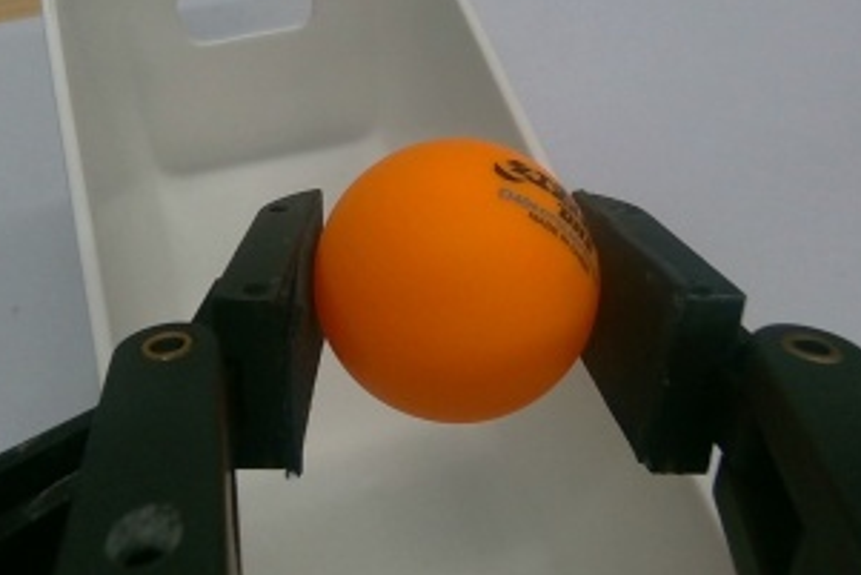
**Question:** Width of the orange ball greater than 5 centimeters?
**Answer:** No.

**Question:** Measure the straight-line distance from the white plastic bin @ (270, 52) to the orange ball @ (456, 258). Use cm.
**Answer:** Estimated: 15.1 centimeters.

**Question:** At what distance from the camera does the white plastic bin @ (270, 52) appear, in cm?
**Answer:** I'd say 20.8 centimeters.

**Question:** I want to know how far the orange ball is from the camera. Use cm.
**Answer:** 8.1 centimeters.

